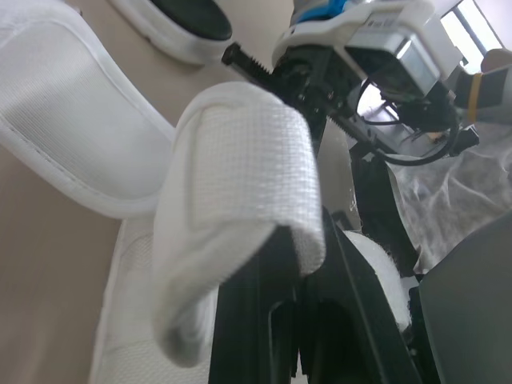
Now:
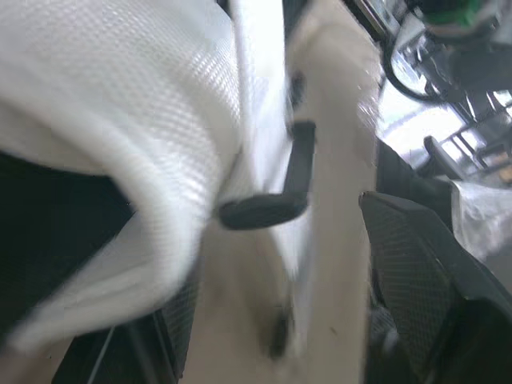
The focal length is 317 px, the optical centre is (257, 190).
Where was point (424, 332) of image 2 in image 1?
on the gripper
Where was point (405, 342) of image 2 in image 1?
on the gripper
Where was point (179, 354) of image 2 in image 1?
on the gripper
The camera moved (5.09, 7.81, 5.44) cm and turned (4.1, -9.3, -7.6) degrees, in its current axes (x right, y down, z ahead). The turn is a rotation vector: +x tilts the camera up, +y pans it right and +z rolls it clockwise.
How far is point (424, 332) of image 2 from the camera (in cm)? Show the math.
Same point in image 1: it moves with the camera, so can't triangulate
Depth by eye ≈ 6.5 cm
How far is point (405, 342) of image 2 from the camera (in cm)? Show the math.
Same point in image 1: it moves with the camera, so can't triangulate
Depth by eye ≈ 7.5 cm
